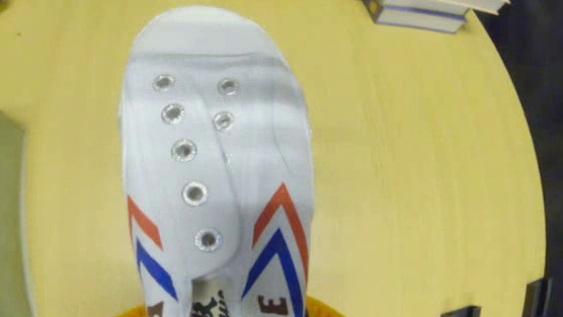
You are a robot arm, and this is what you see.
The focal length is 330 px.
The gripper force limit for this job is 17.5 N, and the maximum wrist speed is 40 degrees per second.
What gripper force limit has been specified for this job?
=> 17.5 N
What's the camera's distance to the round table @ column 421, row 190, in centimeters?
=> The round table @ column 421, row 190 sits about 16.2 centimetres away.
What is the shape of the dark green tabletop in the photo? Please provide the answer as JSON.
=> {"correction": "The tabletop is not dark green; it is pale yellow.", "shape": "It has a curved edge."}
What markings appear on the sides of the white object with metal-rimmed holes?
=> It bears angled red and blue stripes on both sides.
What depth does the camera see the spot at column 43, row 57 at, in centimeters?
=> Its depth is about 16.7 centimetres.
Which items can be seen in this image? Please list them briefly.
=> A white shoe-like object with eyelets, a table, and book-like items at the top edge.
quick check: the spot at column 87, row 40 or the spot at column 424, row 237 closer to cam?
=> the spot at column 424, row 237
